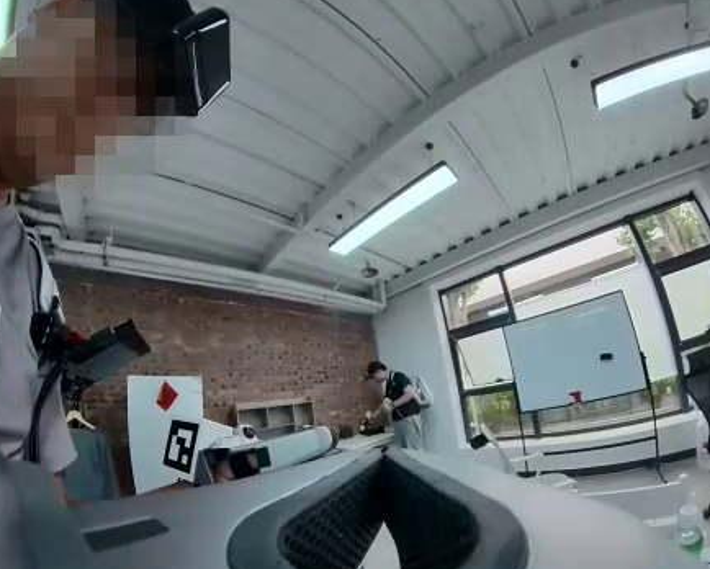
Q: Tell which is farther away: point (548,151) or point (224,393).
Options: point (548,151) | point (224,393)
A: point (224,393)
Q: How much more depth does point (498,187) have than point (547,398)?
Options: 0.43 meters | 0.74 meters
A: 0.43 meters
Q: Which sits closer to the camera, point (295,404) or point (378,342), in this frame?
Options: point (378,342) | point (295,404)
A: point (295,404)
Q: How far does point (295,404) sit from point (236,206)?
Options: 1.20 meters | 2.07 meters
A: 2.07 meters
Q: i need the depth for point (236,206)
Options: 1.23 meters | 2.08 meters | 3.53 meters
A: 2.08 meters
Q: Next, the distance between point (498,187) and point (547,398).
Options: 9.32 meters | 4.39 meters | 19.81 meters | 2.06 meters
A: 2.06 meters
